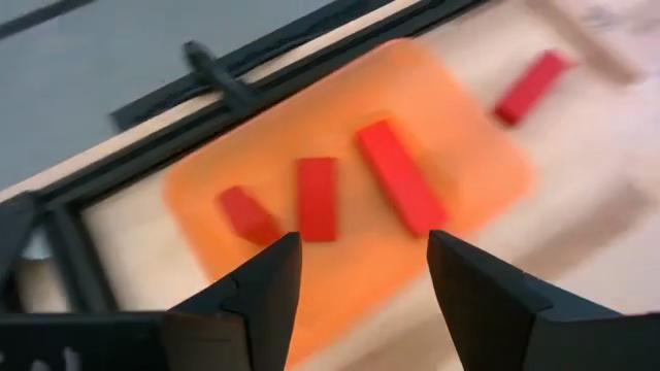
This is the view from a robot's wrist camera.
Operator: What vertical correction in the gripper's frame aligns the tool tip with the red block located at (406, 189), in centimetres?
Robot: The up/down offset of the red block located at (406, 189) from the tool axis, in the gripper's own frame, is 2.7 cm down.
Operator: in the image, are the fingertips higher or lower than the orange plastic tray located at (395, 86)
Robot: The fingertips are lower in the image.
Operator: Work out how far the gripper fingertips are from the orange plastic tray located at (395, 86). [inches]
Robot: Something like 7.0 in.
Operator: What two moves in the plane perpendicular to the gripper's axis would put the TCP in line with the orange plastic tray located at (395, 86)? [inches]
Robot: Go 1.4 in to the right and 1.7 in up.
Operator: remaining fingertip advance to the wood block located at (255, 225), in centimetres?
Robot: Roughly 6.1 cm ahead of the tips.
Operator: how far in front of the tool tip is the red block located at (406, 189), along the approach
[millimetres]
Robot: Something like 129 mm.
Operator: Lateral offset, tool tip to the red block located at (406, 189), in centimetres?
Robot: About 4.2 cm to the right.
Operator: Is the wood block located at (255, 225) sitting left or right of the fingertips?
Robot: Left, as far as I can tell.
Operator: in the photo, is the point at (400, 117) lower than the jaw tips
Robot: No.
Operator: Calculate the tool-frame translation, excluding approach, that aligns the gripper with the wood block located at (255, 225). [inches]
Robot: In gripper coordinates, pointing the fingers straight at the wood block located at (255, 225) calls for a shift of 2.0 in to the left and 0.9 in down.
